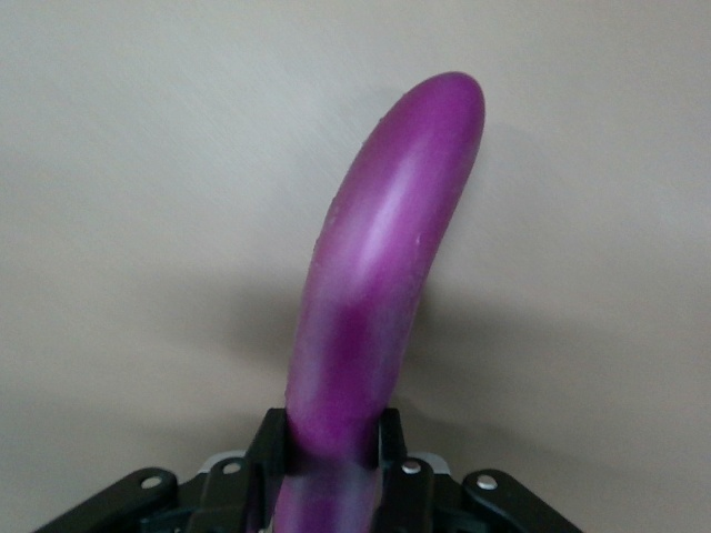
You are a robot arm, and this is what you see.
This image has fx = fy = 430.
What distance is pixel column 264, row 179 from the camera at (mm)? -> around 174mm
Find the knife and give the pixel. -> I'd need a view that shows the knife, and this one doesn't.
Determine the distance from pixel column 420, row 47 to the eggplant at column 378, row 289. (Unit: mm) -> around 108mm
How much distance separates the camera from pixel column 410, row 99 (mm)? -> around 120mm
